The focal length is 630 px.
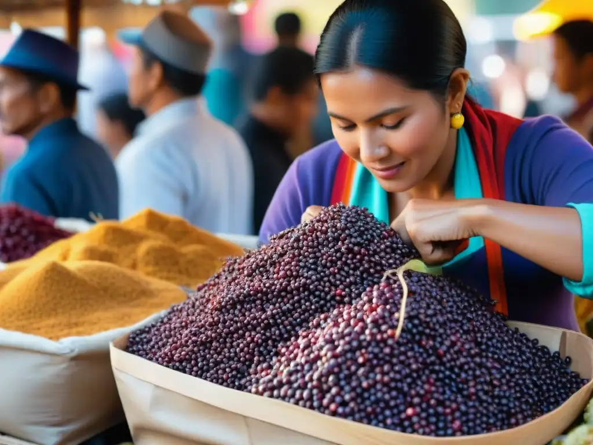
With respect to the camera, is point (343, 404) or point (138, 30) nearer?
point (343, 404)

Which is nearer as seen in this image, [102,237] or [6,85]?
[102,237]

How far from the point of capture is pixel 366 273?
784 millimetres

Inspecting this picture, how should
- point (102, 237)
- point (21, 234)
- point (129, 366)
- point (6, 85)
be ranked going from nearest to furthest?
point (129, 366) < point (102, 237) < point (21, 234) < point (6, 85)

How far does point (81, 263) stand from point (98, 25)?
2.48 metres

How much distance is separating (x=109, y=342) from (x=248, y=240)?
880 millimetres

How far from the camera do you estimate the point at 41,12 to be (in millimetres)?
3088

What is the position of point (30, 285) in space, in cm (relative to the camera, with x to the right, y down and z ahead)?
(-44, 10, 103)

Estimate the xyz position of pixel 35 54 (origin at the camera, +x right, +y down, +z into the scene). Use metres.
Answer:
(-1.04, -0.67, 2.49)

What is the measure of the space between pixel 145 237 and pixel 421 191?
684 mm

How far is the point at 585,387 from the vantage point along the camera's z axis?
0.72 m

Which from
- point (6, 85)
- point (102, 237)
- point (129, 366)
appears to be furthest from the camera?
point (6, 85)

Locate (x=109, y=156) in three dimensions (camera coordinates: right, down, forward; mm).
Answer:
(-818, -287, 2734)

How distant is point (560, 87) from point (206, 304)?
7.10 feet

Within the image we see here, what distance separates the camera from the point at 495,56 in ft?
8.54

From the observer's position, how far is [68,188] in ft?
8.20

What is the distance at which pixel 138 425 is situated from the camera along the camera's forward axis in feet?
2.67

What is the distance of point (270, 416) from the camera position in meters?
0.67

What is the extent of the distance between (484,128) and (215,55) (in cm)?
214

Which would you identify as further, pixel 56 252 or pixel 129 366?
pixel 56 252

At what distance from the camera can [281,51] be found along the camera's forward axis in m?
2.75

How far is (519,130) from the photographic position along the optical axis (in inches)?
39.9

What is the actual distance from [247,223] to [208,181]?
0.83ft
